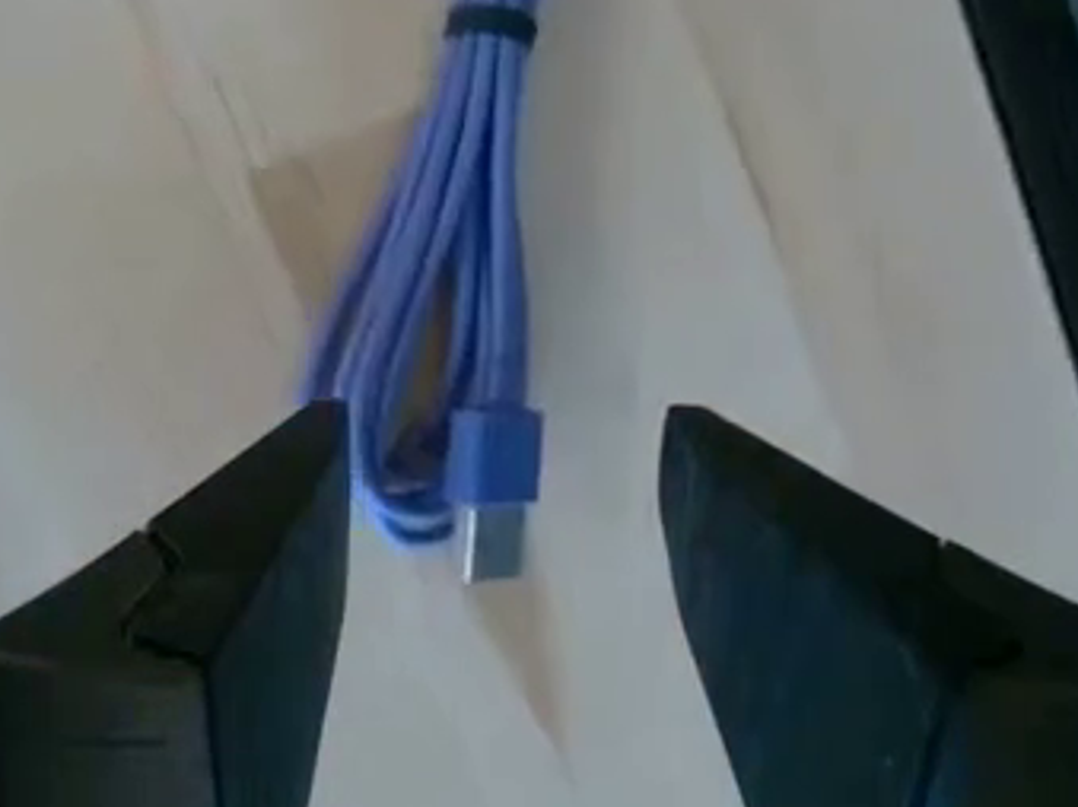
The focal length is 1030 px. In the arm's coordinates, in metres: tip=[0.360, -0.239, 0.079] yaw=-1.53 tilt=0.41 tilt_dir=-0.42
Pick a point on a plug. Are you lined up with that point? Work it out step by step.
Plug: at (497, 474)
Going straight down, the gripper lands at: (412, 415)
Offset right in the picture ~ 0.013 m
Offset up in the picture ~ -0.009 m
Picture right, in the arm's axes = (cos(yaw), sin(yaw)) = (cos(-1.53), sin(-1.53)) = (0.041, -0.999)
Picture up, in the arm's axes = (-sin(yaw), cos(yaw)) = (0.999, 0.041)
Move = offset right * picture right + offset up * picture up = 0.013 * (0.041, -0.999) + (-0.009) * (0.999, 0.041) = (-0.008, -0.013) m
Target = tip + move = (0.360, -0.239) + (-0.008, -0.013) = (0.352, -0.252) m
Distance to move = sqrt((-0.008)**2 + (-0.013)**2) = 0.015 m
Lined up (within 0.02 m)? 0.015 < 0.02, so yes
